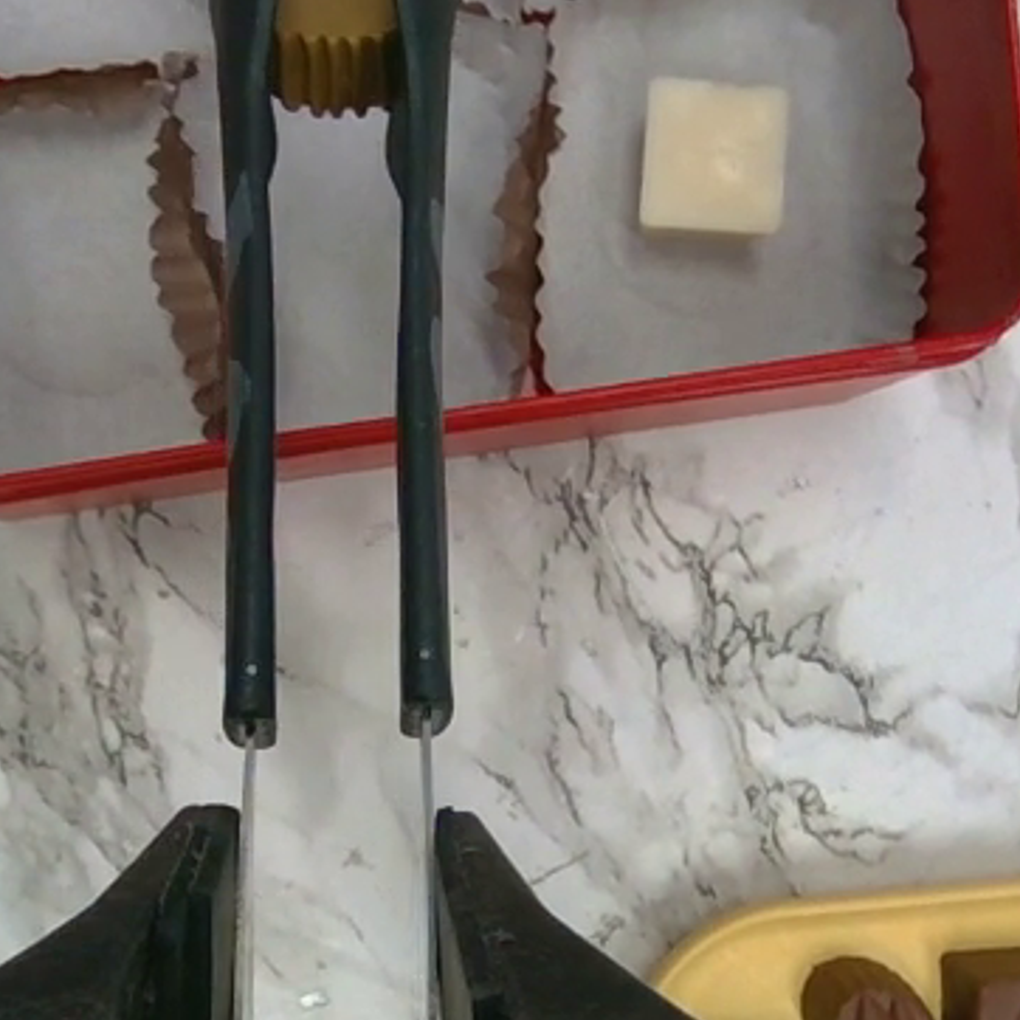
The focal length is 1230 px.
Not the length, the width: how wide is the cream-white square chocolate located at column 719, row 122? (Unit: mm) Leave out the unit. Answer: 26
